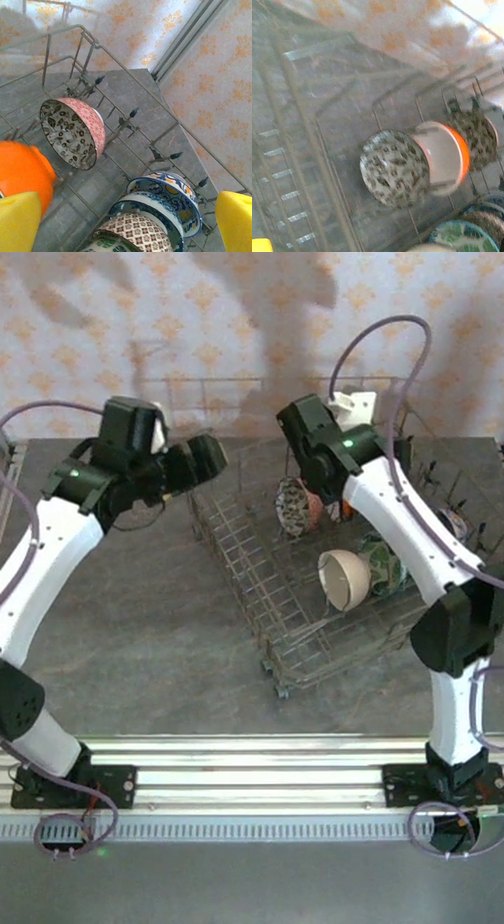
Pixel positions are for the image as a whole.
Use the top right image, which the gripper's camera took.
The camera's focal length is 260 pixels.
<question>What is the separation between the fingertips and the dark-flowered bowl at pixel <394, 169>?</question>
<answer>31.6 cm</answer>
<question>How far should the hand move laterally to line up with the orange bowl at pixel <444, 159>?</question>
<answer>Right: 9.2 cm</answer>
<question>How far into the scene is the orange bowl at pixel <444, 159>, counting from the camera?</question>
<answer>39.9 cm</answer>
